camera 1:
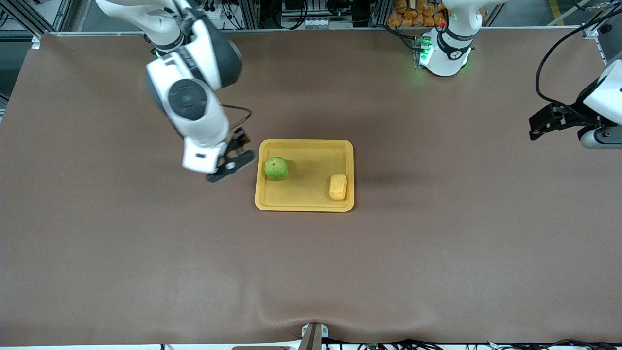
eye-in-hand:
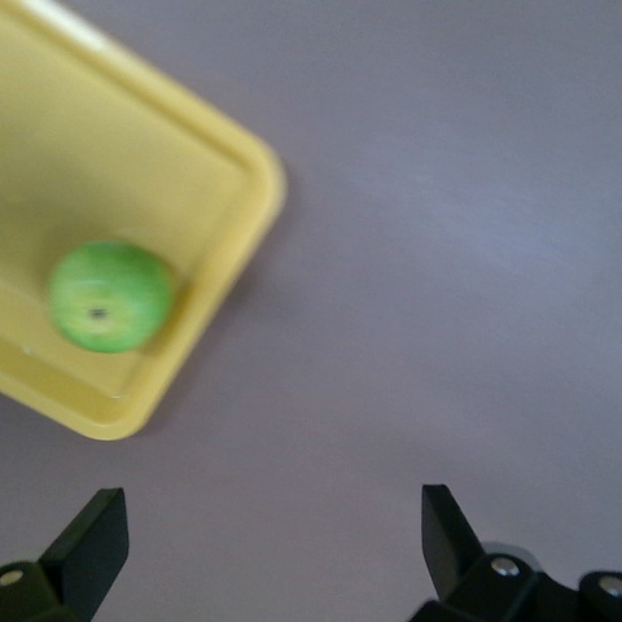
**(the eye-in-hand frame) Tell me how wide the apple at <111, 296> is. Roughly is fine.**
8 cm, roughly.

